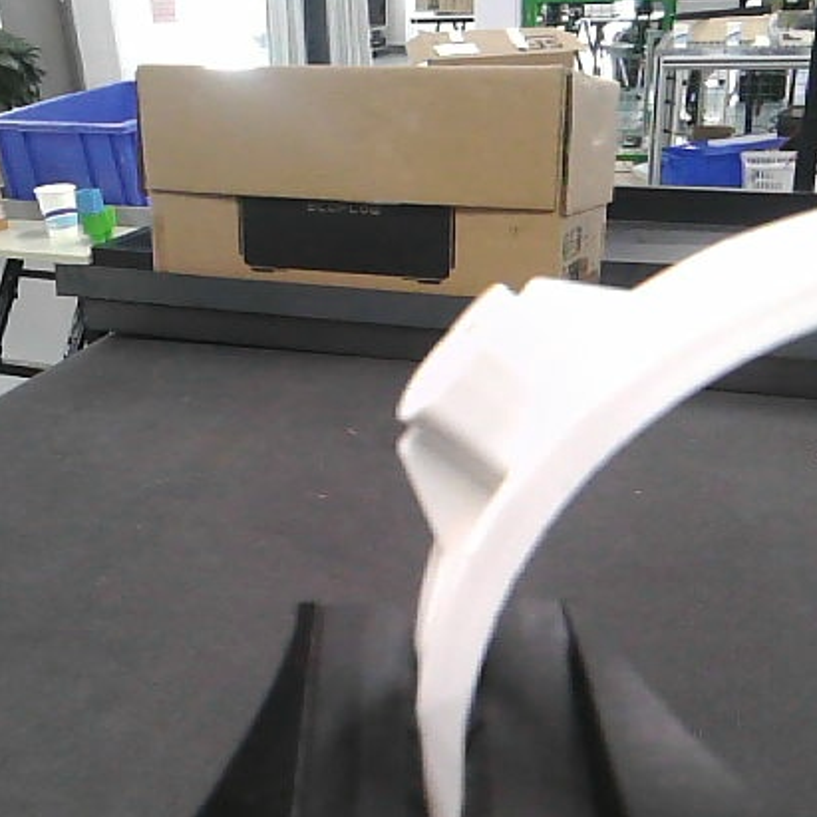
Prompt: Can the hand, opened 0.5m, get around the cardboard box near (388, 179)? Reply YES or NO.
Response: YES

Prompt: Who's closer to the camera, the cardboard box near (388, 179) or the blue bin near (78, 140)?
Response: the cardboard box

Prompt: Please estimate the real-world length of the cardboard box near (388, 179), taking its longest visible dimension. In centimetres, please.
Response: around 49.1cm

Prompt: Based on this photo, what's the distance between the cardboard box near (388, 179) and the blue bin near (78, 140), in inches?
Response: around 36.2in

